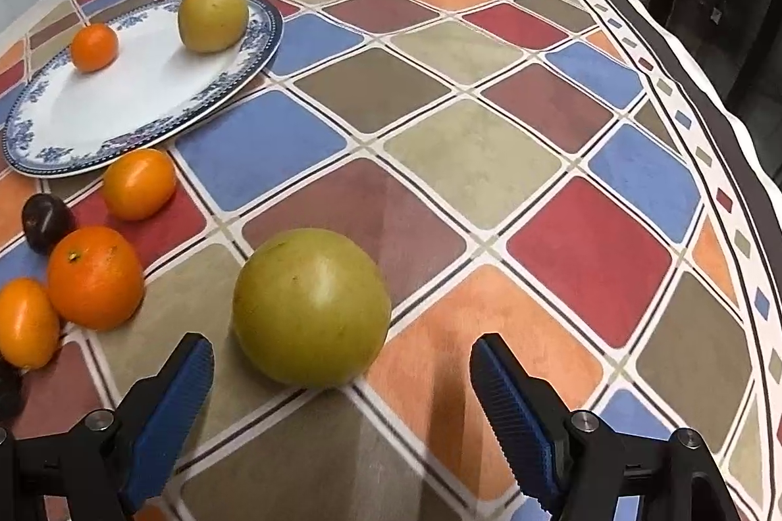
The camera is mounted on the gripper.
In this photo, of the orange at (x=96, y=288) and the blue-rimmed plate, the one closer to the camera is the orange.
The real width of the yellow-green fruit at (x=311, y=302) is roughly 5 cm.
